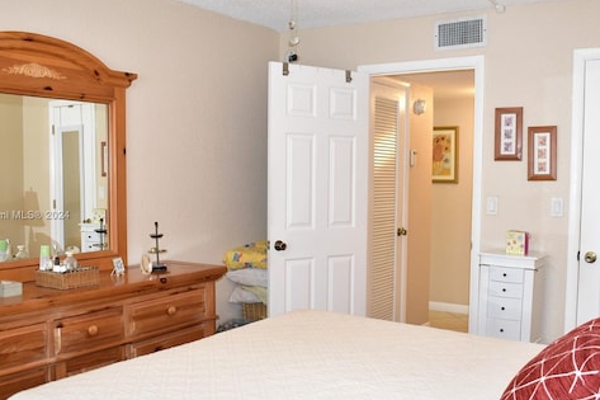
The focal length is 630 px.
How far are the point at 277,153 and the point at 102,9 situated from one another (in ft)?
4.31

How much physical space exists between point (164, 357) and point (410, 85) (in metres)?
3.52

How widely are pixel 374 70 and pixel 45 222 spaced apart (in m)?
2.44

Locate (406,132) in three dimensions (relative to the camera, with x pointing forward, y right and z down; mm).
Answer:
(5018, 853, -537)

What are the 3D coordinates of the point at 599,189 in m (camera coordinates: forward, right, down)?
(3.73, 1.80, -0.06)

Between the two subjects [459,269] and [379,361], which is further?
[459,269]

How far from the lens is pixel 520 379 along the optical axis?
153 centimetres

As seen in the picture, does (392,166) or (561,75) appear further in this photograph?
(392,166)

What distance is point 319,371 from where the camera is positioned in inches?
80.7

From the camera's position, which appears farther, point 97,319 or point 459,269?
point 459,269

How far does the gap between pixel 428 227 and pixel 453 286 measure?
1202mm

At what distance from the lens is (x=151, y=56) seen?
3773 mm

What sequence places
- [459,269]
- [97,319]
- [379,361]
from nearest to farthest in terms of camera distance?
[379,361], [97,319], [459,269]

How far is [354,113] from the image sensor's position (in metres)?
4.35

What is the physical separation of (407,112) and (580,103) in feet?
4.98

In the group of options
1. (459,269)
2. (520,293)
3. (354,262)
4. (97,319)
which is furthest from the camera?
(459,269)

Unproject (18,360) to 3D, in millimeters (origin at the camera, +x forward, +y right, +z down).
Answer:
(2599, -1162, 660)

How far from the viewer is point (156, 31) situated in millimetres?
3808

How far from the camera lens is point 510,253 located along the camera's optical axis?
3841 millimetres

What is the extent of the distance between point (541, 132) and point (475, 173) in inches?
19.0

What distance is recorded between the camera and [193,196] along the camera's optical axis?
4.10 metres

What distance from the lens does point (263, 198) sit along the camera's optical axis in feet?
15.6

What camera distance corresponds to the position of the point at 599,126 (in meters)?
3.72
